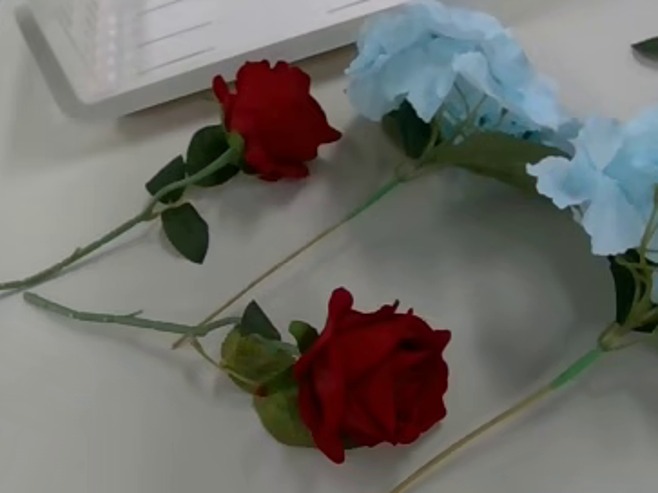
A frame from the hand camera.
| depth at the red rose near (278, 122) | 19 in. |
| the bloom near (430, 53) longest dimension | 4 in. |
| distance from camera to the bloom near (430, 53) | 15 in. |
